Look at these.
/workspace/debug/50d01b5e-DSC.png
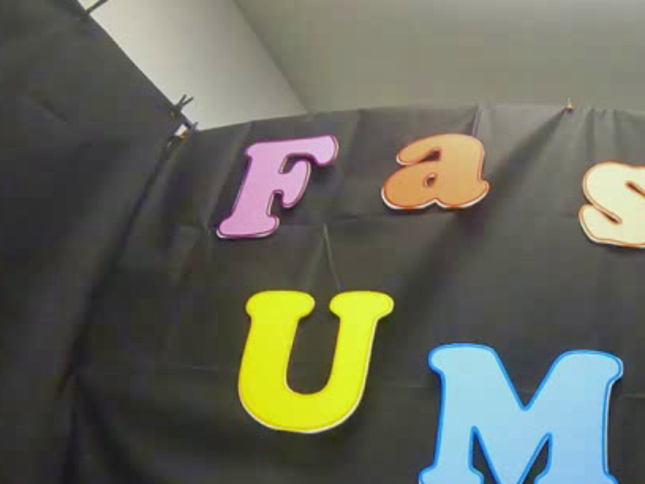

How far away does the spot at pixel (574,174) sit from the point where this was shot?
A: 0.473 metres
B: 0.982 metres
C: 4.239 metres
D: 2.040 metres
B
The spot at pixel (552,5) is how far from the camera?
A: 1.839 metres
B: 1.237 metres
A
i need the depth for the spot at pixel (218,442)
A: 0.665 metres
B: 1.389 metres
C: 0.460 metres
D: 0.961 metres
D
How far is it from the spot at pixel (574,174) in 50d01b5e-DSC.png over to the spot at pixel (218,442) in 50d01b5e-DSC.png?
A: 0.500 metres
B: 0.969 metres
B
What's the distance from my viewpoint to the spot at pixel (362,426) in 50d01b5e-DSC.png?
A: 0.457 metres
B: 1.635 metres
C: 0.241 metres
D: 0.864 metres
D
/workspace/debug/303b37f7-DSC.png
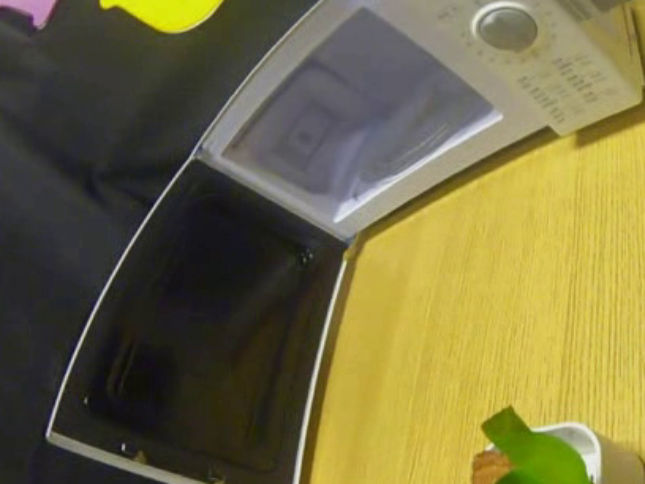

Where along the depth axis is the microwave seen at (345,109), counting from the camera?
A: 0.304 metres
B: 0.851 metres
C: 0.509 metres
C
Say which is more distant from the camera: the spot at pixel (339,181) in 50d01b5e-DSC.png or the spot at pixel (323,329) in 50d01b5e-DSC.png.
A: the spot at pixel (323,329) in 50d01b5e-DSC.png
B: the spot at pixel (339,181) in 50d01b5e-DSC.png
B
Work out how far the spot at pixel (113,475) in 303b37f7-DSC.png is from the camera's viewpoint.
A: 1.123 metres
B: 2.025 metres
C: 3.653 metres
A
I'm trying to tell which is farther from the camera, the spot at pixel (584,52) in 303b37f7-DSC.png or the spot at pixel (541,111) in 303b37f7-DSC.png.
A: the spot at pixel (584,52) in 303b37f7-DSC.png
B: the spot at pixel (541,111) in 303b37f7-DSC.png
B
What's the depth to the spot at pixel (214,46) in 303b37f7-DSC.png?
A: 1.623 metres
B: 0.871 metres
B
